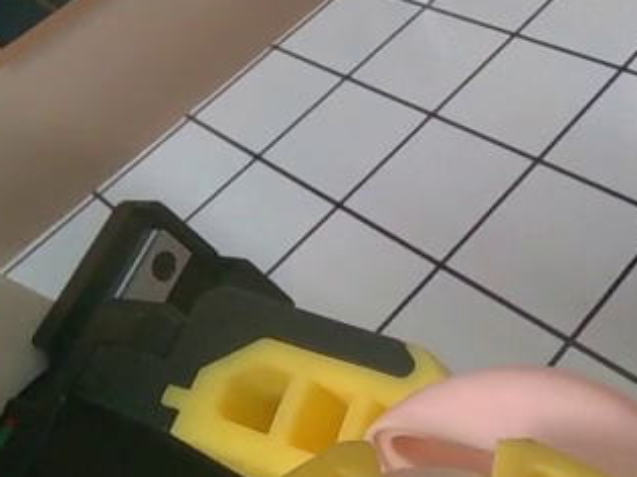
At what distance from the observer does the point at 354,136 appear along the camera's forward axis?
60.3 centimetres

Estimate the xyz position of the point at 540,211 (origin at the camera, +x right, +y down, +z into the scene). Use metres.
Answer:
(0.140, -0.017, 0.491)

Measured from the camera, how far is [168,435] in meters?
0.129

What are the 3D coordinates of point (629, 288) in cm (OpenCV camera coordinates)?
(17.5, 2.8, 43.3)

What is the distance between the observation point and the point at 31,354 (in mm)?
151

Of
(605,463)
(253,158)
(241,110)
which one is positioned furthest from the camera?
(241,110)

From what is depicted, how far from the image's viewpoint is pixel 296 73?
0.684 m

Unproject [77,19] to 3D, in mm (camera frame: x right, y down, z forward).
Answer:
(-196, -182, 679)

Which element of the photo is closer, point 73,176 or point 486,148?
point 486,148

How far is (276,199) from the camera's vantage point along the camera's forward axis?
0.592 meters

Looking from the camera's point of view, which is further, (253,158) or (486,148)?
(253,158)

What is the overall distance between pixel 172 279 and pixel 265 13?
2.128ft

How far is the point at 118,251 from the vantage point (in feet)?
0.522

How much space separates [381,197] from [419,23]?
19.4 centimetres

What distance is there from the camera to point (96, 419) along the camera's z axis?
13.7cm

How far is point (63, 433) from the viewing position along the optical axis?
5.38 inches

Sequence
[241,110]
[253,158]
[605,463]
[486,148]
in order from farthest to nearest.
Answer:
[241,110] > [253,158] > [486,148] > [605,463]

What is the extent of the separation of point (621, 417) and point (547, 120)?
0.472 meters

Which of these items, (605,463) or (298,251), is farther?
(298,251)

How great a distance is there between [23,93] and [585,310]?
1.589 feet

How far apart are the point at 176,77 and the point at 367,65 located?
19.5 cm

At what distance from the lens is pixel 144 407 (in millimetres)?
132
